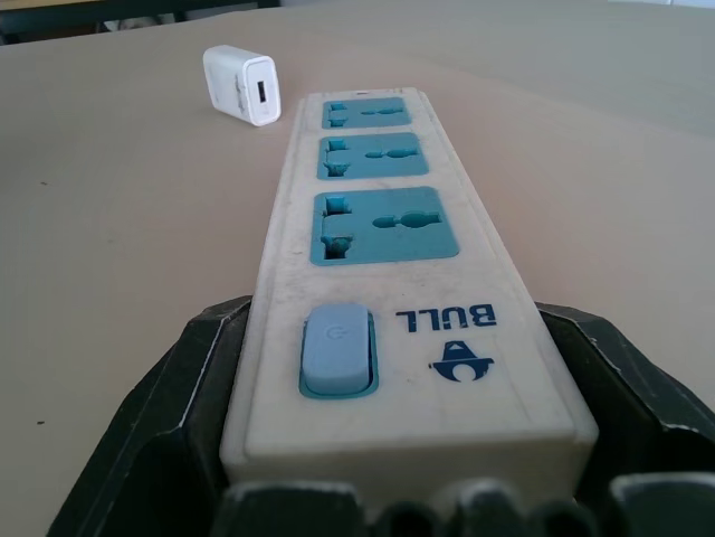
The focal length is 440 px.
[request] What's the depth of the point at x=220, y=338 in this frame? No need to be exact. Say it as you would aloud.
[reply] three inches
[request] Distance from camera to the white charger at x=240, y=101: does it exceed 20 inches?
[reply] no
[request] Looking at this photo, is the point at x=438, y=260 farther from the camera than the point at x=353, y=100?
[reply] no
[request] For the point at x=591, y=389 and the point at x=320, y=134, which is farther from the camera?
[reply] the point at x=320, y=134
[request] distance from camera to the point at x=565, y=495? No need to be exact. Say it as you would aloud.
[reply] three inches
